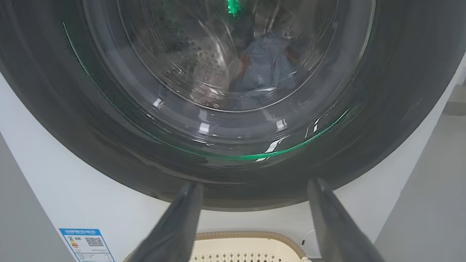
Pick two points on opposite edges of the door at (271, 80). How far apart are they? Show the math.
True span ≈ 43.4 cm
Endpoints: (6, 80), (450, 80)
Apparent span = 450 - 6 = 444 px
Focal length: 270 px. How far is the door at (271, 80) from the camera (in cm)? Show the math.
Depth = focal length × true span / apparent span = 270 × 43.4 / 444 = 26.4 cm
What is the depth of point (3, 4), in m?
0.205
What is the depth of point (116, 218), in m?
0.406
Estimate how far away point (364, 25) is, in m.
0.278
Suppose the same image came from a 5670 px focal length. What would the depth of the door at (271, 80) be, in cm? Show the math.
Depth = focal length × true span / apparent span = 5670 × 43.4 / 444 = 554.2 cm
